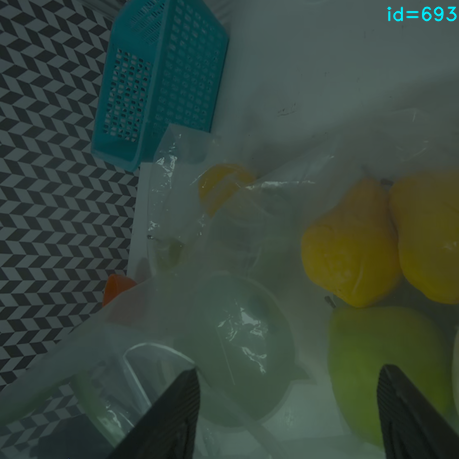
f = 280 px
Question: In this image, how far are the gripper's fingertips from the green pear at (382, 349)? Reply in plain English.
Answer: Distance from the fingertips to the green pear at (382, 349): 0.079 m.

